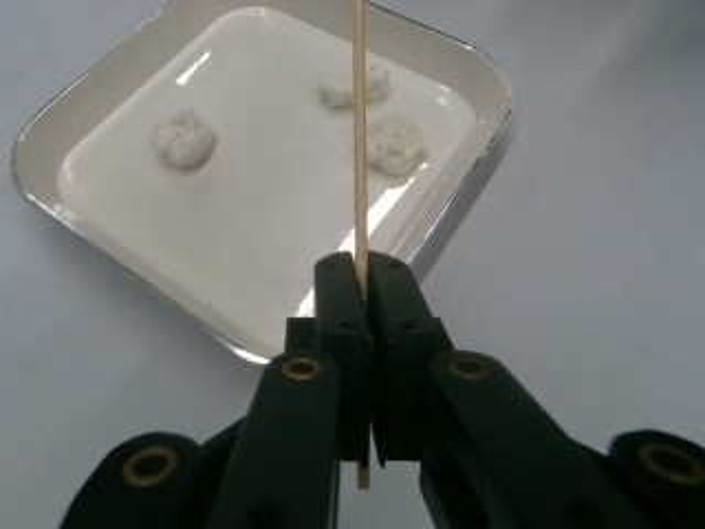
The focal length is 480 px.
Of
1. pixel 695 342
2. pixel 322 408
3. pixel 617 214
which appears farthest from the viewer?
pixel 617 214

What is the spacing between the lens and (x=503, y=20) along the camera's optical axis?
0.231 meters

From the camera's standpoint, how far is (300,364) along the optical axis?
7.1 cm

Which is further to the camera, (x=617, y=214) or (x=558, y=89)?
(x=558, y=89)

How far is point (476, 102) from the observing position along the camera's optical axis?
0.201 metres

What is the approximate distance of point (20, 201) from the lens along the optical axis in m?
0.178

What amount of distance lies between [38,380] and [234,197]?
0.093 m

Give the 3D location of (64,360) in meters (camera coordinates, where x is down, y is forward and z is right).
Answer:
(0.032, 0.152, -0.097)

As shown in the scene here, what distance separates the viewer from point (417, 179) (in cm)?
18.7

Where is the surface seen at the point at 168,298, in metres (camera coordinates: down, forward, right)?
(0.011, 0.144, -0.057)

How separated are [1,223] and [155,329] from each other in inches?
3.14

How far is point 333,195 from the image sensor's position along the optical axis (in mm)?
182

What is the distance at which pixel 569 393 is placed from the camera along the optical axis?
157 millimetres

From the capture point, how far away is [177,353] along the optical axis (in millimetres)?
155

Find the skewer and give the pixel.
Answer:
(360, 133)

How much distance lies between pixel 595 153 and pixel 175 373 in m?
0.180

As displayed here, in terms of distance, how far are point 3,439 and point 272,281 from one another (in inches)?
3.90
